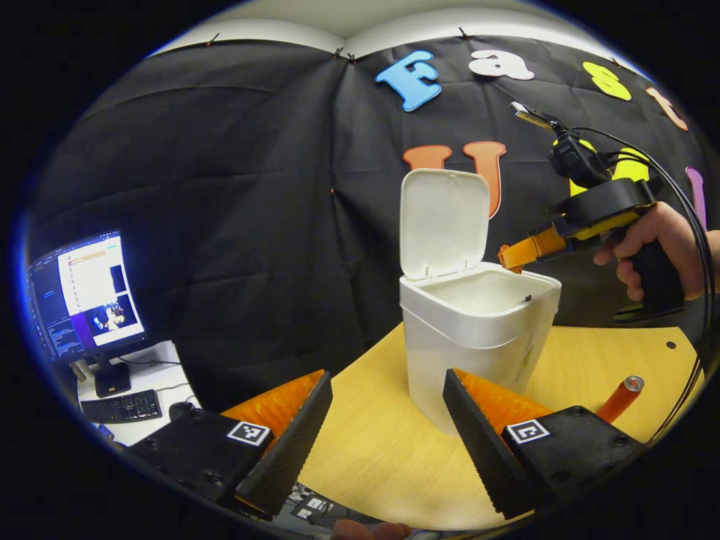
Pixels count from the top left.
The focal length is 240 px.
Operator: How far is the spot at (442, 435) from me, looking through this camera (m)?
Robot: 0.297 m.
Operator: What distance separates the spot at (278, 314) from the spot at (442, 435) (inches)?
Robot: 25.8 in.
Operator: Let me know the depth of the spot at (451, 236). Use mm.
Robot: 372 mm.
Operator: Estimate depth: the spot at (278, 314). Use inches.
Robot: 30.9 in.
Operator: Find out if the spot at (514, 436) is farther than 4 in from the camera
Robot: No.
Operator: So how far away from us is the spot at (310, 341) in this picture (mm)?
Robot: 856 mm.
